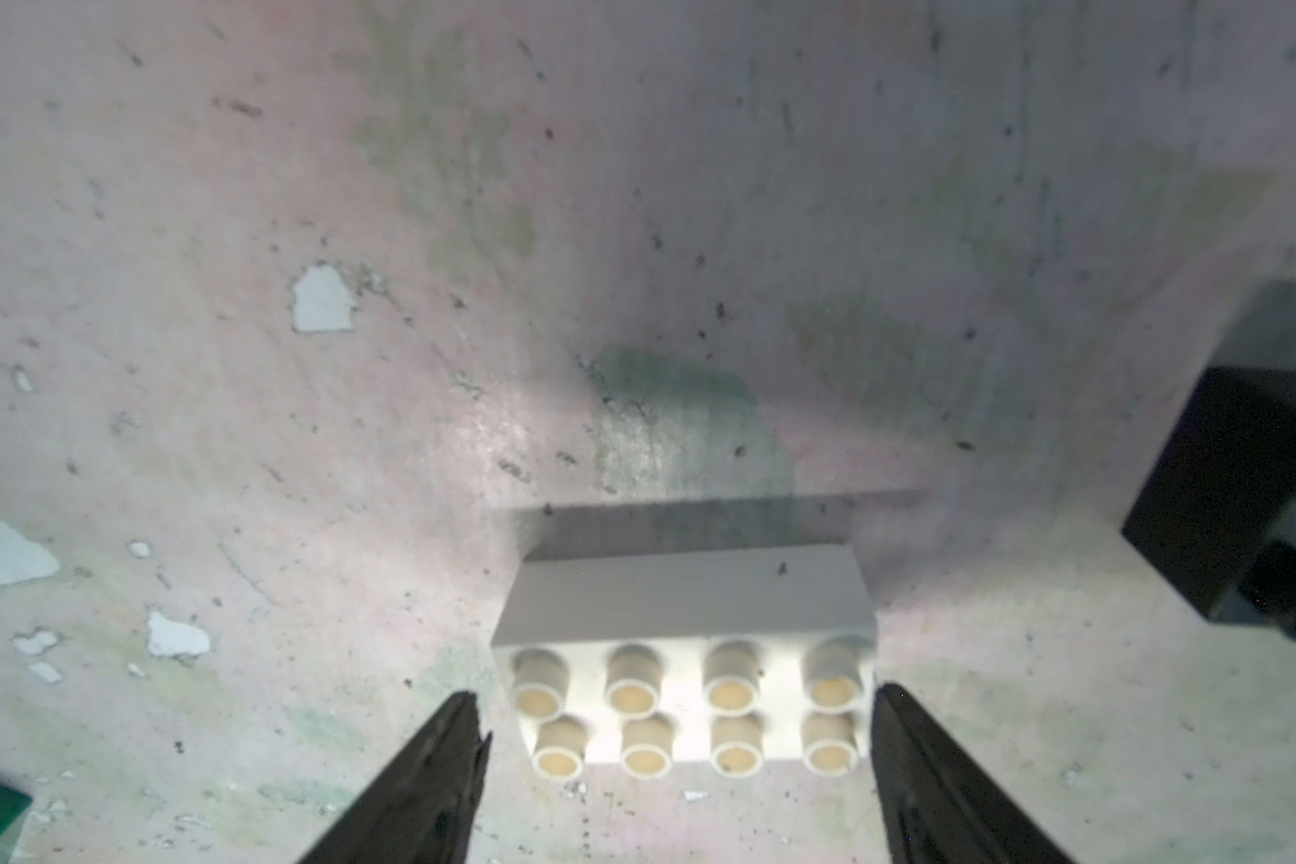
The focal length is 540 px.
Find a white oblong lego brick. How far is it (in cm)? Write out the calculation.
Position in the image: (686, 654)
Endpoints: (499, 669), (875, 657)
Size in the image = √((875 - 499)² + (669 - 657)²) = 376 px
True size ≈ 6.3 cm
Distance from the camera = focal length · true size / size in the image = 540 · 6.3 / 376 = 9.0 cm
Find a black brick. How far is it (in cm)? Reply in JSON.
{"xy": [1279, 472], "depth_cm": 7.3}
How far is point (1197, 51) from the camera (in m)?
0.07
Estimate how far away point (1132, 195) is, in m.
0.07
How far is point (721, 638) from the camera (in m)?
0.09
